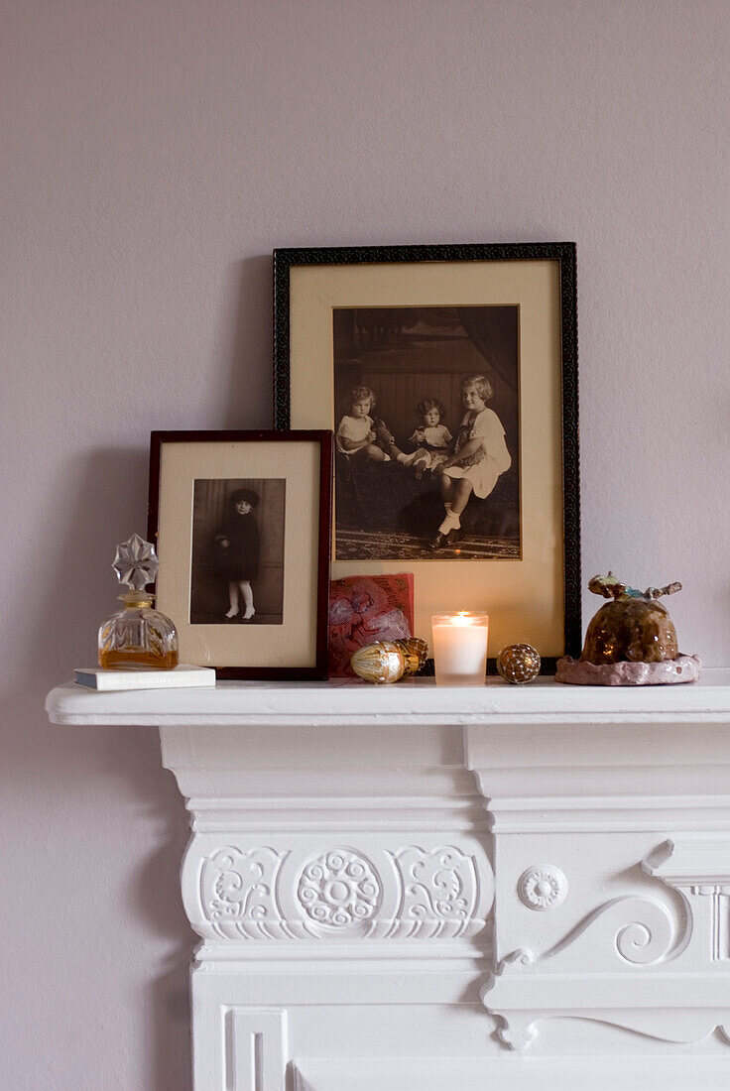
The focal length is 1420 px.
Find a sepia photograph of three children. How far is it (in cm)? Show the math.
Position in the image: (426, 432)
Opposite edges: (425, 307), (426, 558)
Span in pixels = √((426 - 425)² + (558 - 307)²) = 251 px
Physical span ≈ 31.2 cm
Distance = focal length × physical span / span in pixels = 1420 × 31.2 / 251 = 176.5 cm
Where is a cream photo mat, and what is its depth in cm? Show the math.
Position in the image: (542, 426)
Opposite edges: (391, 263), (551, 653)
Span in pixels = √((551 - 391)² + (653 - 263)²) = 422 px
Physical span ≈ 52.2 cm
Distance = focal length × physical span / span in pixels = 1420 × 52.2 / 422 = 175.6 cm
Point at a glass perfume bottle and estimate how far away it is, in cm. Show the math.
Position in the image: (138, 617)
Opposite edges: (134, 535), (139, 669)
Span in pixels = √((139 - 134)² + (669 - 535)²) = 134 px
Physical span ≈ 15.4 cm
Distance = focal length × physical span / span in pixels = 1420 × 15.4 / 134 = 163.2 cm
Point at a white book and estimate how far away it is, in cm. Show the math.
Position in the image: (144, 677)
Opposite edges: (74, 678), (214, 676)
Span in pixels = √((214 - 74)² + (678 - 676)²) = 140 px
Physical span ≈ 15.7 cm
Distance = focal length × physical span / span in pixels = 1420 × 15.7 / 140 = 159.2 cm
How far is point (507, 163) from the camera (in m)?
1.784
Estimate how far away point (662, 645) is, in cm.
162.9
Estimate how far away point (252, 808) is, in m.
1.750
